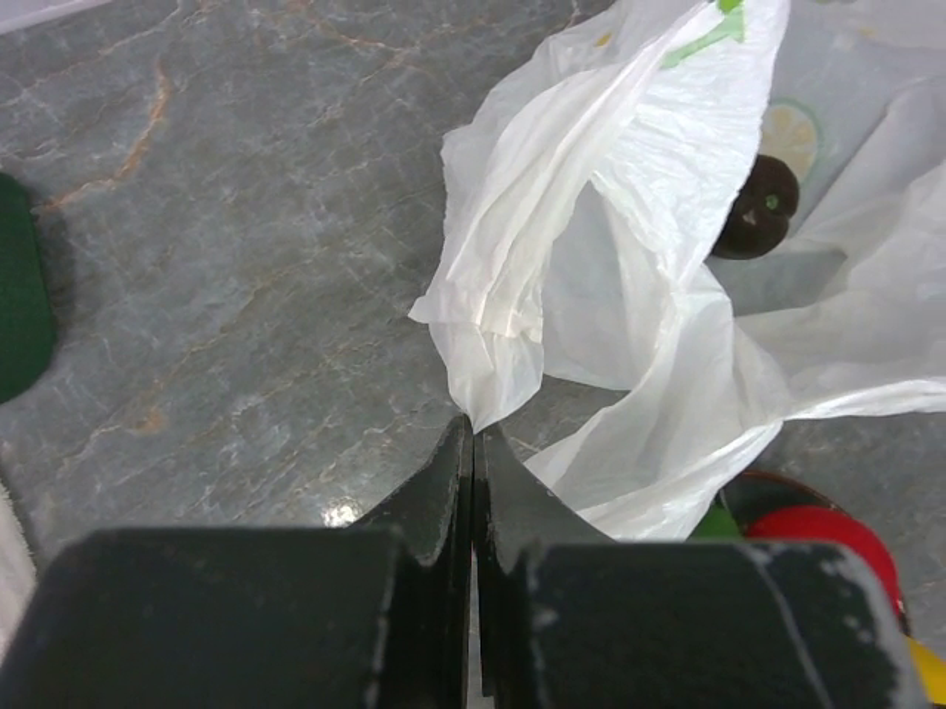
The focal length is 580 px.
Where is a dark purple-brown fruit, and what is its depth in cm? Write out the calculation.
Position in the image: (766, 203)
Edge pixels: (741, 259), (784, 163)
Size in the image = √((784 - 741)² + (259 - 163)²) = 105 px
Actual size ≈ 6.0 cm
Distance = focal length × actual size / size in the image = 580 × 6.0 / 105 = 33.1 cm
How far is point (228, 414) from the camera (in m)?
0.351
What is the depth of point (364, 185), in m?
0.373
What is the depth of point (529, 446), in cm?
36.4
